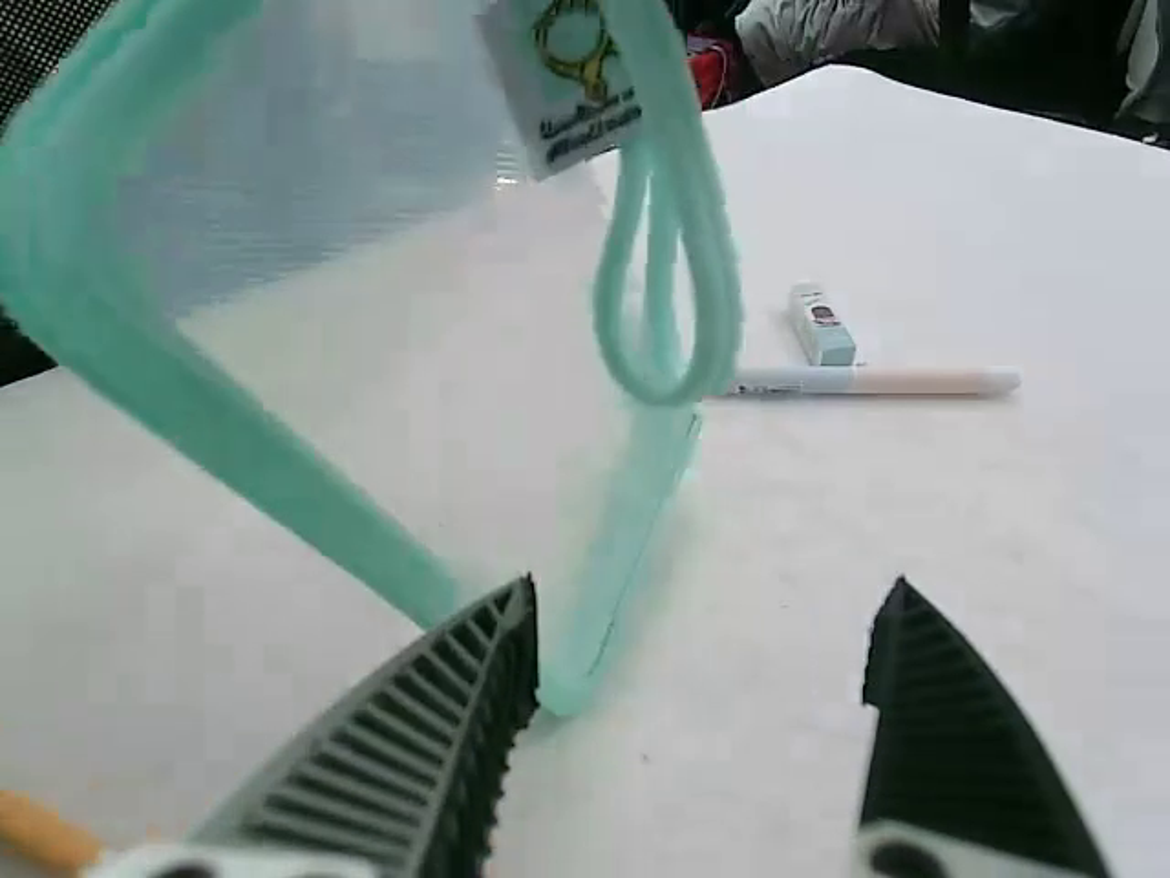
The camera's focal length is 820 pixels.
which direction does the small pale-green block located at <823, 328> have to move sideways to be centered in the pic?
left

Is the small pale-green block located at <823, 328> wider than 3.9 cm across?
no

In the camera's frame, what displacement brings the small pale-green block located at <823, 328> to where the white pen located at <869, 383> is? Give left/right, up/down and forward/back. Measure in centimetres.
1.4 cm to the right; 2.8 cm down; 2.2 cm back

